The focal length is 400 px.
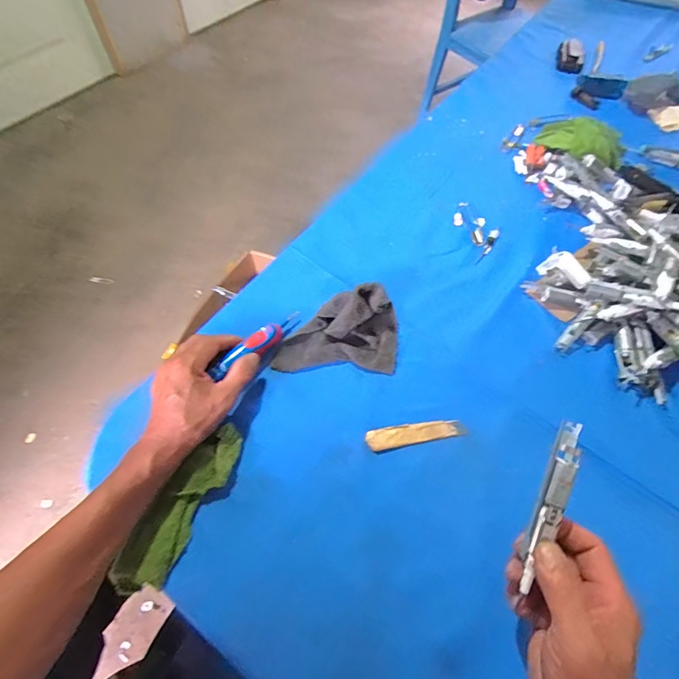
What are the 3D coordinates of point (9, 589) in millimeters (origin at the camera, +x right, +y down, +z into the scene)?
(-240, 182, 289)

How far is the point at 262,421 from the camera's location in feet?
1.480

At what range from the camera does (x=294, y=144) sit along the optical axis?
175.9 centimetres

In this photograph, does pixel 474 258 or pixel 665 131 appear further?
pixel 665 131

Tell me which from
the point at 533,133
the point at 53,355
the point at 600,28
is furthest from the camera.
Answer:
the point at 53,355

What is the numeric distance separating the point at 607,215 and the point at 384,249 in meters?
0.322

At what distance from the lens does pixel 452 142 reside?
721 mm

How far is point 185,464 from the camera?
406 millimetres

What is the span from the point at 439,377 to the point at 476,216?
0.945 ft

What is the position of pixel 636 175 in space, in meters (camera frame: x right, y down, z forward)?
(0.435, -0.241, 0.582)

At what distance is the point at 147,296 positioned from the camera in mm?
1432

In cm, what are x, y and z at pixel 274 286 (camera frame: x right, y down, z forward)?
(-8.8, -7.2, 53.7)

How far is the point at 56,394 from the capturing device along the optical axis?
131.4cm

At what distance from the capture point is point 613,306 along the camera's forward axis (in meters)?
0.492

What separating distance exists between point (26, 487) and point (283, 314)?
1.006m

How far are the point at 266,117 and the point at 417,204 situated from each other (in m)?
1.445

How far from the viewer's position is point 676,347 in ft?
1.531

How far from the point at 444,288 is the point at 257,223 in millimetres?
1187

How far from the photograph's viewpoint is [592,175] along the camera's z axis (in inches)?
24.03

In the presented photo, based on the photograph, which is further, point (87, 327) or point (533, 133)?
point (87, 327)

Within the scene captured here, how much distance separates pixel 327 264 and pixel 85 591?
0.434m

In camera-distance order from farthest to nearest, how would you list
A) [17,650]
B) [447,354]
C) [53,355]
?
[53,355], [447,354], [17,650]

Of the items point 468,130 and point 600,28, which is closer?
point 468,130
